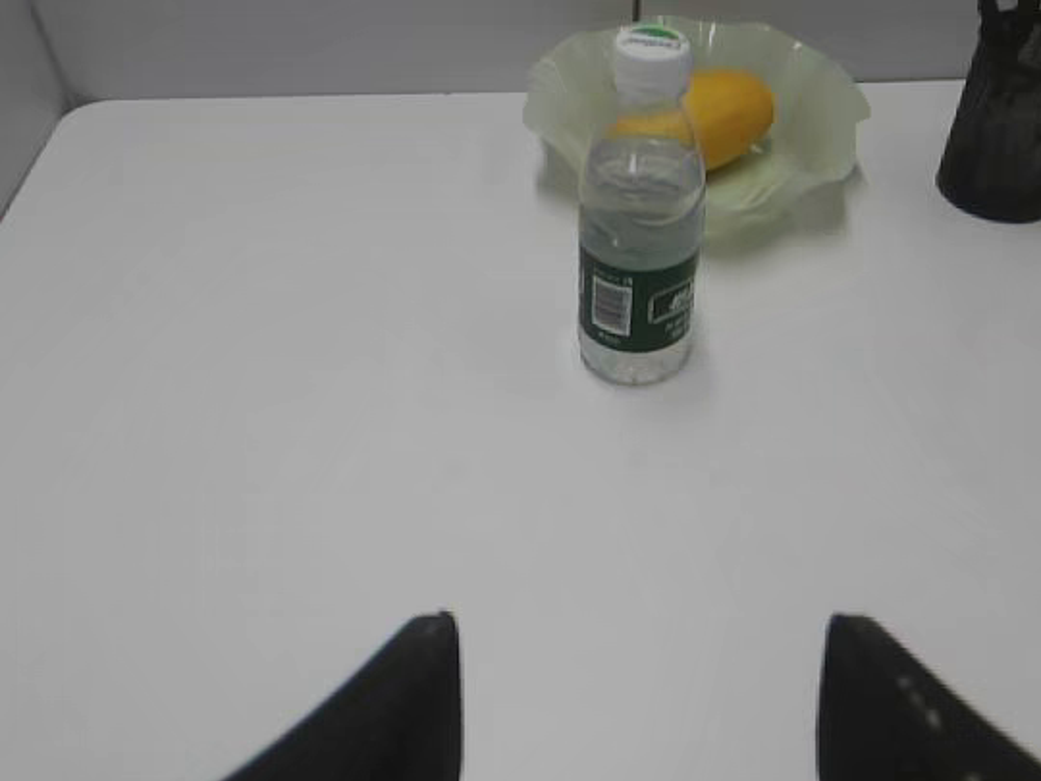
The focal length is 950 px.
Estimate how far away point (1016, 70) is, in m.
0.532
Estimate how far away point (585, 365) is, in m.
0.485
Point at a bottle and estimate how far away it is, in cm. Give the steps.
Position in the image: (644, 174)
Edges: (580, 202), (702, 204)
Apparent span = sqrt((702 - 580)^2 + (204 - 202)^2) = 122 px
Physical span: about 5.2 cm
Depth = focal length * physical span / apparent span = 950 * 5.2 / 122 = 40.5 cm
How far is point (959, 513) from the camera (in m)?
0.423
